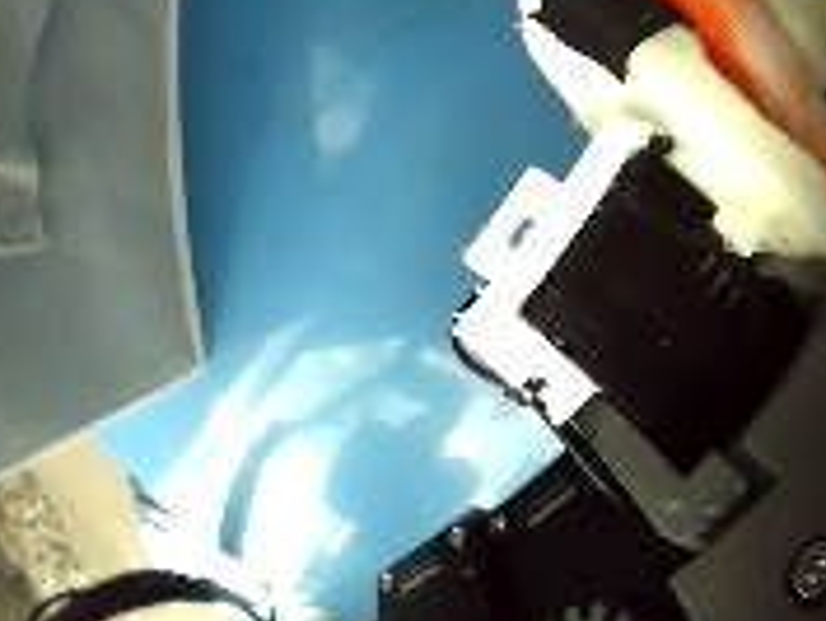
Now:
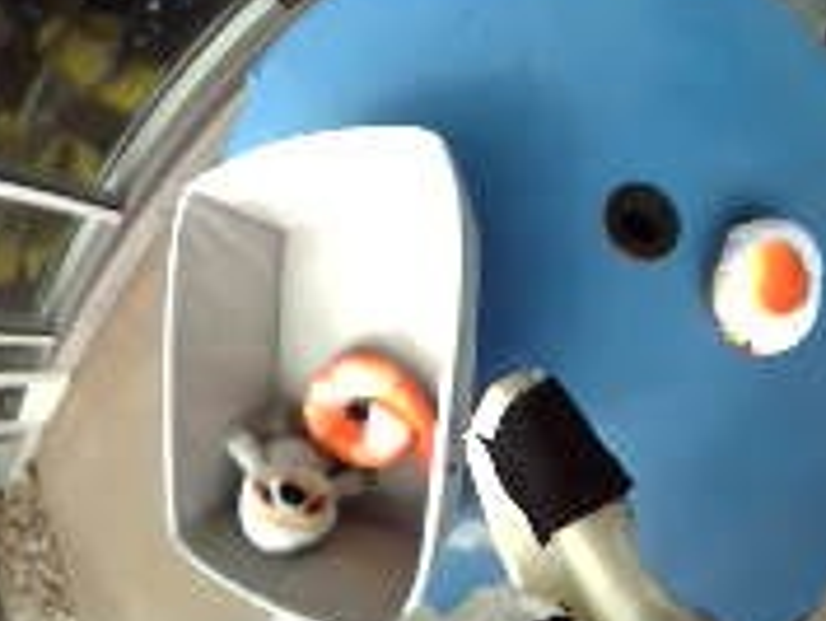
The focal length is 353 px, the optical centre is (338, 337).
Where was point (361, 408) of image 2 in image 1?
hidden
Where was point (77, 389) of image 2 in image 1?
hidden
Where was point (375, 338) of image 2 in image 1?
hidden
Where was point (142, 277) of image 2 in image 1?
hidden
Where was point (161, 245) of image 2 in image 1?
hidden
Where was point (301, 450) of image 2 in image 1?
hidden
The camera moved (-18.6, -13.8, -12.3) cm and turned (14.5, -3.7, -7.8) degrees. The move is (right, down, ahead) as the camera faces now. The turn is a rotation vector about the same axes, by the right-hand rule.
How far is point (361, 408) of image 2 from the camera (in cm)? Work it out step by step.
In image 1: hidden, so can't triangulate
Estimated depth ≈ 35.4 cm
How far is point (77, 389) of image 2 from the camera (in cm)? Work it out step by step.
In image 1: hidden, so can't triangulate
Estimated depth ≈ 225.8 cm
